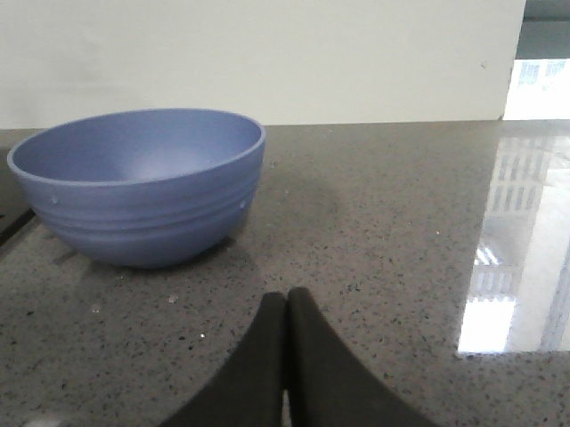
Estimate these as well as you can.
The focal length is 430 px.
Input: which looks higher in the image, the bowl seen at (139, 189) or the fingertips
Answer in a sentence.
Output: The bowl seen at (139, 189) is higher in the image.
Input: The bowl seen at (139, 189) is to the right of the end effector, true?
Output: No
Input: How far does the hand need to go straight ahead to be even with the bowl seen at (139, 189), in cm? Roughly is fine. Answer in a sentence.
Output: For the fingertips to be even with the bowl seen at (139, 189), the arm must advance 10 cm.
